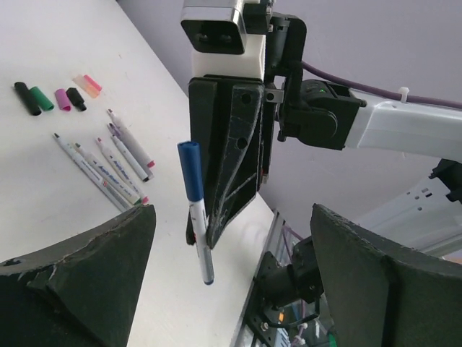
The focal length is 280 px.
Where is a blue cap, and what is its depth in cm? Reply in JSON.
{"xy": [188, 150], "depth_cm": 15.5}
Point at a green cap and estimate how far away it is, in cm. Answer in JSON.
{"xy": [42, 100], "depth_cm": 34.5}
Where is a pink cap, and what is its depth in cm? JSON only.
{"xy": [63, 100], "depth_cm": 37.4}
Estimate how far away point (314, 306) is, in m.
0.50
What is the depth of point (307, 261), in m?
0.46
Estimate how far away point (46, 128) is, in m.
0.34
